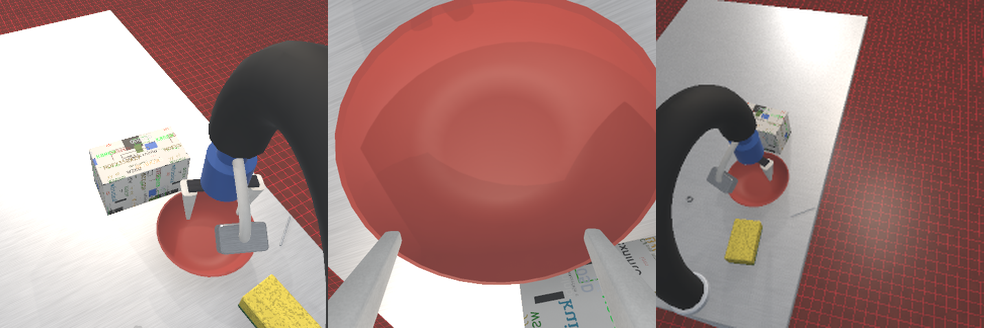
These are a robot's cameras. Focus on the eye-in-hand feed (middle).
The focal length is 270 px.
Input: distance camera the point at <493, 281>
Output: Its depth is about 18 cm.
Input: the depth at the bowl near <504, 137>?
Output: Roughly 16 cm.
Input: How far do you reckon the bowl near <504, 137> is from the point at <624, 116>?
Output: Looks like 7 cm.
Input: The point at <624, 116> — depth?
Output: Its depth is about 14 cm.
